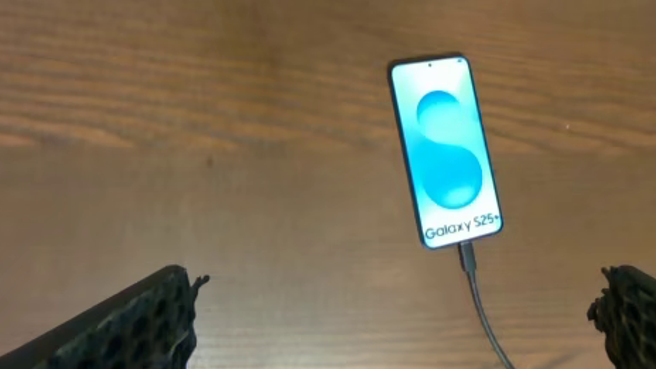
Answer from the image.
Swinging the camera right or left would put the phone farther from the centre of view. Which is it? -> left
If this photo were mirrored left to right, would the phone end up on the left half? -> yes
